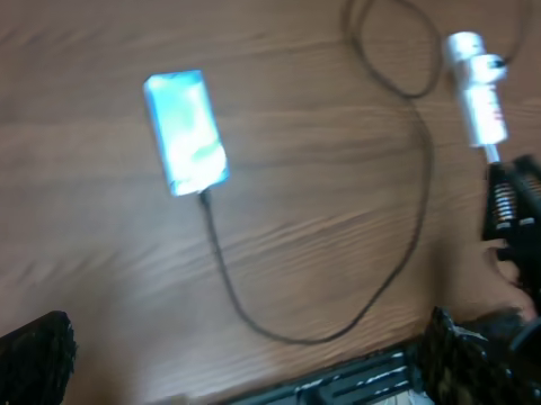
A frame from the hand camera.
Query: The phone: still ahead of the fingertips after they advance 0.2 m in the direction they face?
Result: Yes
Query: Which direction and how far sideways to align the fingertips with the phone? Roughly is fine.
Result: Left by 0.08 m
